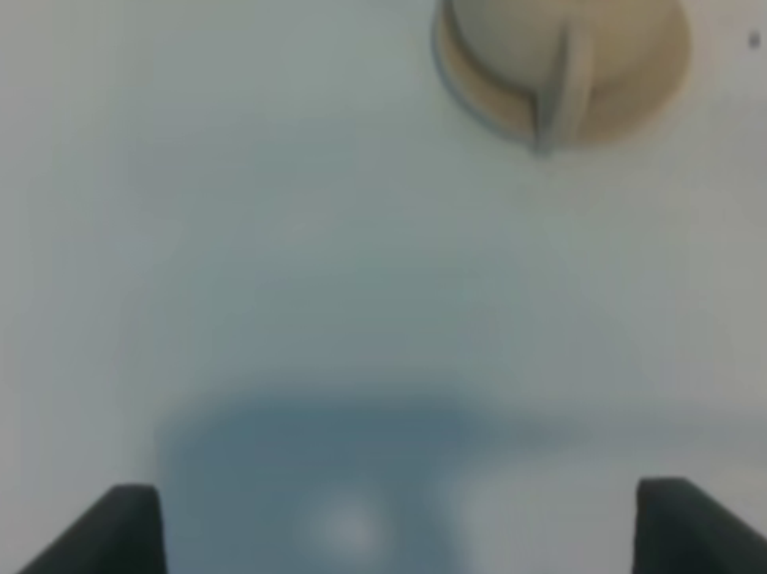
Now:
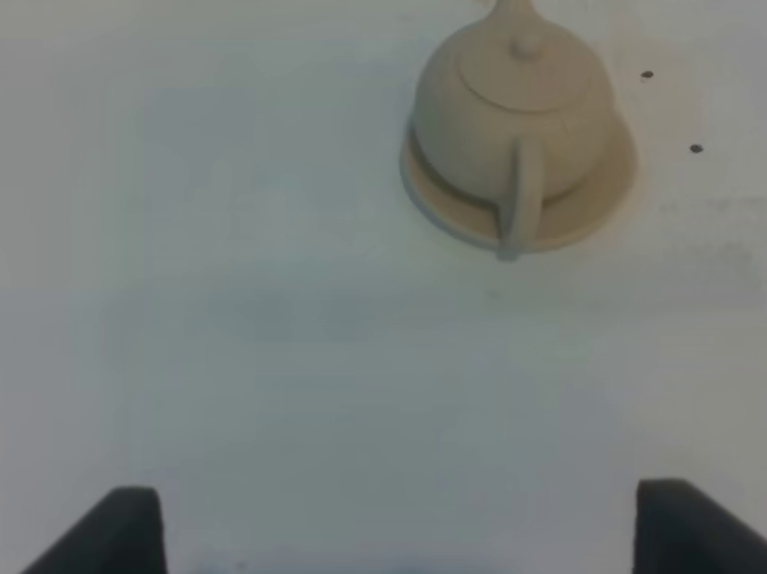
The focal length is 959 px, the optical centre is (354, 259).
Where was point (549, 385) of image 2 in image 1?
[574, 296]
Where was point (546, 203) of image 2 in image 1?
[593, 97]
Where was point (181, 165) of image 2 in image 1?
[183, 21]
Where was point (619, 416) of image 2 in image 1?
[645, 335]
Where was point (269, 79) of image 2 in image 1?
out of view
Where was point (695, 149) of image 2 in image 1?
[753, 39]
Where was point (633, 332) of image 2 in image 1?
[669, 244]
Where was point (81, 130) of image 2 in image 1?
out of view
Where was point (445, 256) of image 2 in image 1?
[471, 146]
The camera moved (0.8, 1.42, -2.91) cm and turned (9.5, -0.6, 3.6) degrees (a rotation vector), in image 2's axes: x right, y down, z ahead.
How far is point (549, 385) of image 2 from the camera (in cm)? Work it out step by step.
Same point in image 1: (574, 296)
Lens distortion: small
With the camera's turn undone = (574, 296) rotated by (-9.5, 0.6, -3.6) degrees = (596, 443)
Disparity in y = 443 - 385 = 58 px
Pixels from centre = 443 - 259 = 184 px
Depth = (focal length * move down - pixels from centre * move ahead) / disparity = (959 * 1.42 - 184 * (-2.91)) / 58 = (1361.78 - (-535.44)) / 58 = 1897.22 / 58 = 32.7 cm
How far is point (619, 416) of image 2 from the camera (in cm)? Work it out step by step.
Same point in image 1: (645, 335)
Lens distortion: small
With the camera's turn undone = (645, 335) rotated by (-9.5, 0.6, -3.6) degrees = (673, 479)
Disparity in y = 479 - 416 = 63 px
Pixels from centre = 479 - 259 = 220 px
Depth = (focal length * move down - pixels from centre * move ahead) / disparity = (959 * 1.42 - 220 * (-2.91)) / 63 = (1361.78 - (-640.2)) / 63 = 2001.98 / 63 = 31.8 cm
